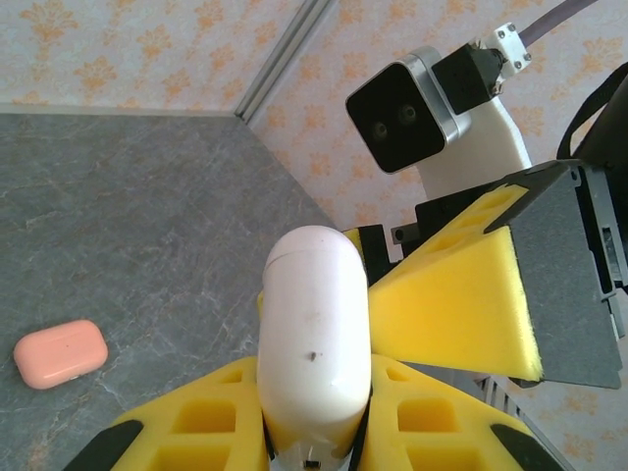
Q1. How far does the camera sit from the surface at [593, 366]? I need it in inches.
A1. Maybe 3.7 in.

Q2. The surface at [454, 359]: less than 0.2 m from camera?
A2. Yes.

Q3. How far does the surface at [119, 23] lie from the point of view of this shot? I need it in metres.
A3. Maybe 0.486 m.

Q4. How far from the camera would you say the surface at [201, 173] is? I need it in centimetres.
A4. Depth: 58.6 cm.

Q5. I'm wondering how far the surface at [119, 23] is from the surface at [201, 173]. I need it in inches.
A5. My estimate is 8.5 in.

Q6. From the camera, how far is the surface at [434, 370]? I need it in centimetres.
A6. It's roughly 62.9 cm from the lens.

